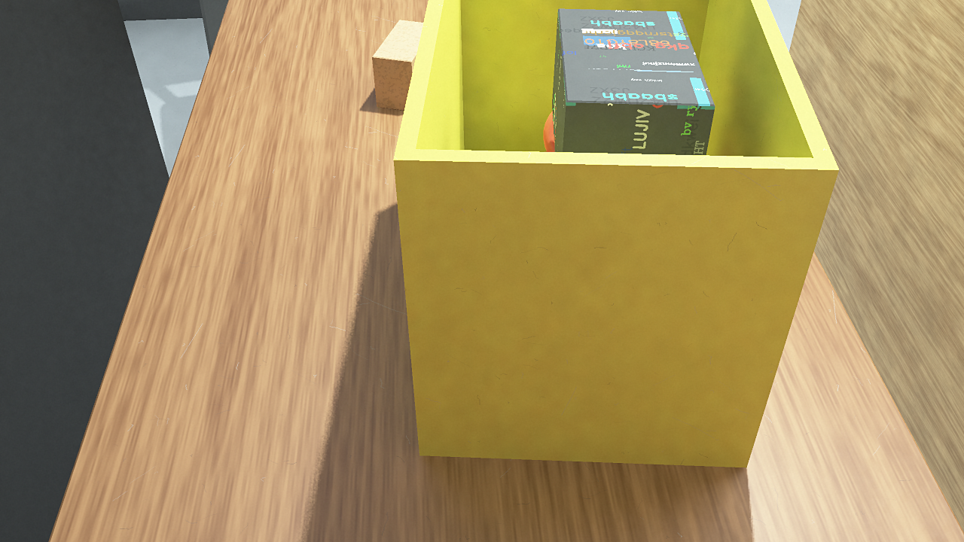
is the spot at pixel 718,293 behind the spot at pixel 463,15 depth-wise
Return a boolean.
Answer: False
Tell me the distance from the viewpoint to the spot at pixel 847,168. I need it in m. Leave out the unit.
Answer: 1.249
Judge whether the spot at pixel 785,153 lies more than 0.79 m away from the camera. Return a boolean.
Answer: False
